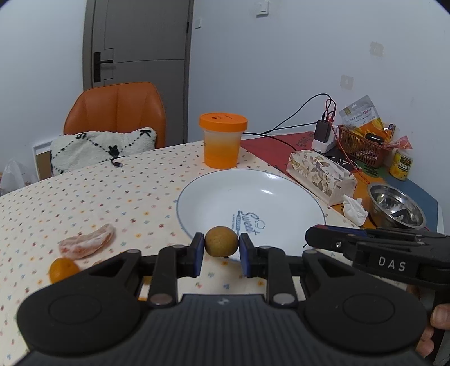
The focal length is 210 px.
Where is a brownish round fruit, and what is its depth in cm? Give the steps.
Location: (221, 239)
Edges: (221, 226), (221, 256)
Apparent size = 256 - 226 = 30 px
Physical size: about 2.1 cm
Depth = focal length * physical size / apparent size = 210 * 2.1 / 30 = 14.7 cm
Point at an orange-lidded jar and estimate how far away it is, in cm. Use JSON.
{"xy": [222, 129], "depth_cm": 39.2}
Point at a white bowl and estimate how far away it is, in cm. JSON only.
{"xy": [263, 205], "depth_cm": 33.4}
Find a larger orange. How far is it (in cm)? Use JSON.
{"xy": [63, 268], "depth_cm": 16.3}
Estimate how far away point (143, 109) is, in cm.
79.2
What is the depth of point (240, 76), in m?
1.134
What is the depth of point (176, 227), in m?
0.288
